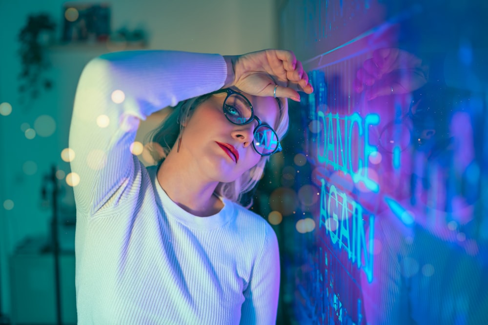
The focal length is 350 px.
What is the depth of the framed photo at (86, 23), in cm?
112.7
